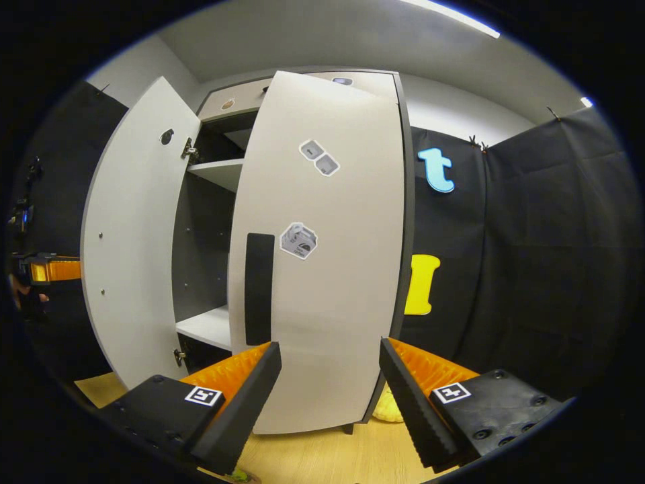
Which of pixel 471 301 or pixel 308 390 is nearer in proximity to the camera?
pixel 308 390

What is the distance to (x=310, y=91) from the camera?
1.083 feet

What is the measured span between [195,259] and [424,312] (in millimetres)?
949

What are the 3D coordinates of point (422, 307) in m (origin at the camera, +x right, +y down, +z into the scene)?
(0.463, 0.341, 0.870)

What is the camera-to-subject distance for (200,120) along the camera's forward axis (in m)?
0.410

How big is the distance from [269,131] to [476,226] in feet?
3.252

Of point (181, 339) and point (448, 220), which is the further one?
point (448, 220)

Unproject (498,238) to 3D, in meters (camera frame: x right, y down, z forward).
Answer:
(0.840, -0.027, 0.769)

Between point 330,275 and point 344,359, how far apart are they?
0.174 m

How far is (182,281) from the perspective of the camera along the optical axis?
1.485ft

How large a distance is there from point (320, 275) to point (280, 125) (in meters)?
0.297

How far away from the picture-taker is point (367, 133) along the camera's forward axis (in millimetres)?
326

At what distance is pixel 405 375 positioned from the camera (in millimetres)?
85

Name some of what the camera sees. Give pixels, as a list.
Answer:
- worktop [311, 457]

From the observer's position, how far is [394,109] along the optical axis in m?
0.333

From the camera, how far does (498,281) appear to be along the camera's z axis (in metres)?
0.746

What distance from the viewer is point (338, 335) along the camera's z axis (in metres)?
0.317
